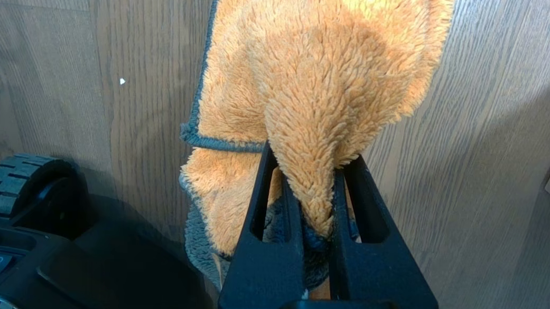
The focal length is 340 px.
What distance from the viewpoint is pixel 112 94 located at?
0.45 meters

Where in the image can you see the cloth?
(322, 89)

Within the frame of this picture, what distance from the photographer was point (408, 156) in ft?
1.45

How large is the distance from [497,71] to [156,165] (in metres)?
0.46

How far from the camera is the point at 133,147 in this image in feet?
1.58

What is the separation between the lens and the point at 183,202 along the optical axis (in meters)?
0.51

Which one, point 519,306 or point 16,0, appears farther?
point 519,306

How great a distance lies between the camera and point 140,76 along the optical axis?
431mm

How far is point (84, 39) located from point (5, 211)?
222 millimetres

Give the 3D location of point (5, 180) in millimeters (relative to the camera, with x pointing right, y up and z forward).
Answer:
(-322, -31, 407)

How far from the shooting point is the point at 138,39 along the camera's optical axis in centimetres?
40.8

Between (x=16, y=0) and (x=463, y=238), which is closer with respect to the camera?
(x=16, y=0)

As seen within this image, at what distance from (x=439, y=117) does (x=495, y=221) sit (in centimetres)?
18.6

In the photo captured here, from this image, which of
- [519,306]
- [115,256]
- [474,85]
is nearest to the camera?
[474,85]

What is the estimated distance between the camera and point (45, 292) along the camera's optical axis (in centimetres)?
33.5

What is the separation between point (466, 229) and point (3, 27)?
2.197 ft

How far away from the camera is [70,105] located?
0.46 metres

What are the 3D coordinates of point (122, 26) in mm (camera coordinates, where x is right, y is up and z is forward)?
(-181, 152, 402)
